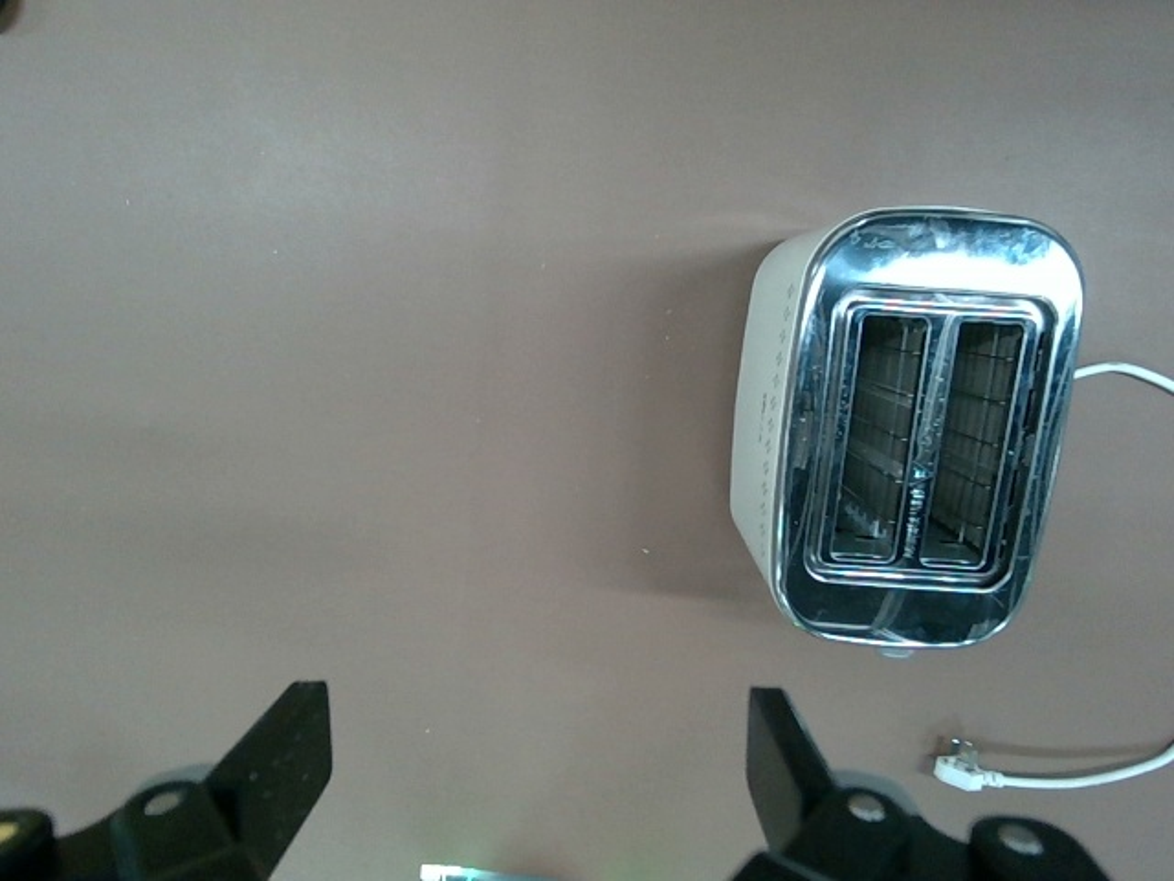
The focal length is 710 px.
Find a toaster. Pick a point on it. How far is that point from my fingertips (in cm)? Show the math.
Where the fingertips would meet: at (545, 702), depth ≈ 16.4 cm
Toaster: at (914, 331), depth ≈ 39.8 cm
Forward = object depth - fingertip depth = 39.8 - 16.4 = 23.4 cm
Right of the fingertips ≈ 19.2 cm
Down from the fingertips ≈ -12.3 cm
Distance = √(forward² + right² + down²) = √(23.4² + 19.2² + (-12.3)²) = 32.7 cm
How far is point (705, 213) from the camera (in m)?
0.54
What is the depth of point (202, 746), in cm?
64.3
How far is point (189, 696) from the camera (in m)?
0.63
